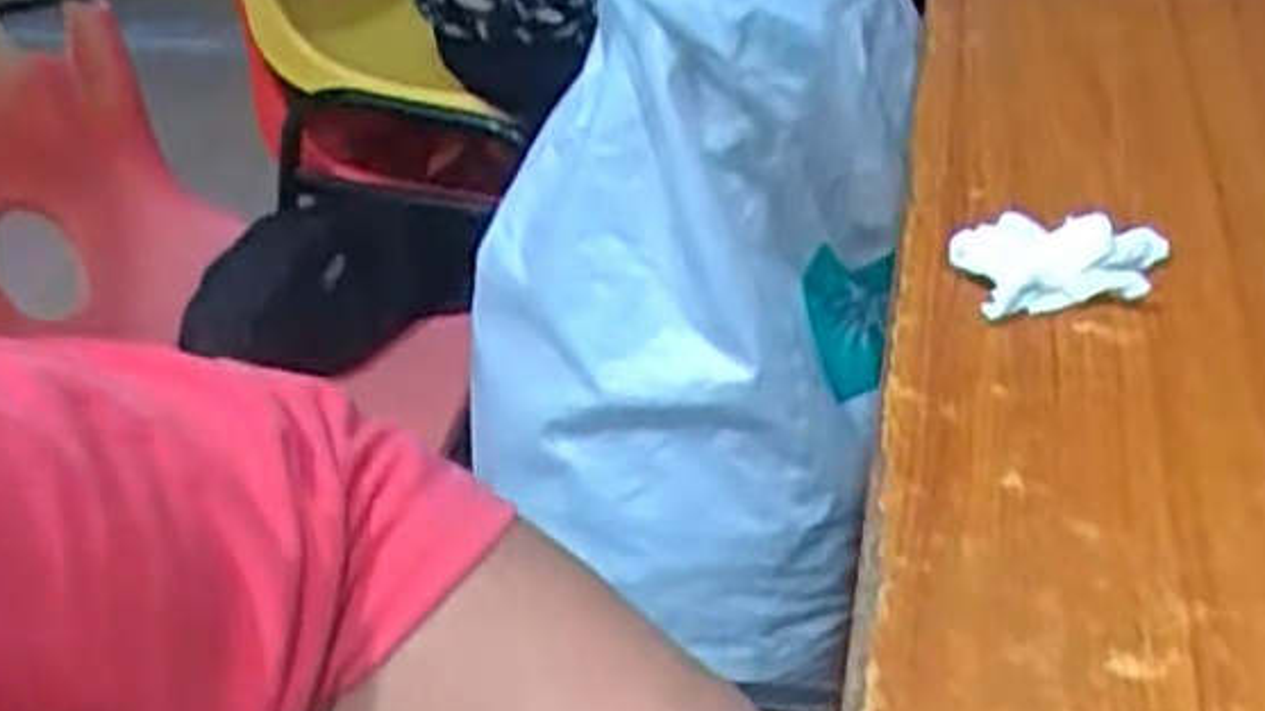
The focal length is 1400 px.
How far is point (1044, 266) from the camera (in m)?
0.511
